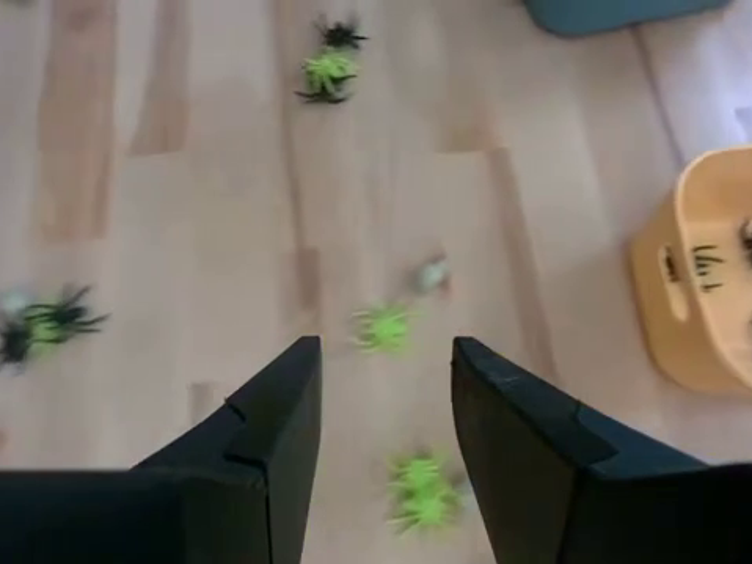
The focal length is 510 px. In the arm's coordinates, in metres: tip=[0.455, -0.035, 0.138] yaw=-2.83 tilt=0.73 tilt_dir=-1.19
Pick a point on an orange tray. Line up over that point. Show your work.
Orange tray: at (729, 269)
Spot straight below the gripper: (388, 424)
Gap right in the image ~ 0.172 m
Gap up in the image ~ 0.073 m
Image right, in the arm's axes = (cos(yaw), sin(yaw)) = (cos(-2.83), sin(-2.83)) = (-0.952, -0.307)
Image up, in the arm's axes = (-sin(yaw), cos(yaw)) = (0.307, -0.952)
Move = gap right * image right + gap up * image up = 0.172 * (-0.952, -0.307) + 0.073 * (0.307, -0.952) = (-0.141, -0.122) m
New position = tip + move = (0.455, -0.035) + (-0.141, -0.122) = (0.314, -0.157) m
Distance to move = sqrt((-0.141)**2 + (-0.122)**2) = 0.186 m
Already lined up (within 0.02 m)? 0.186 >= 0.02, so no
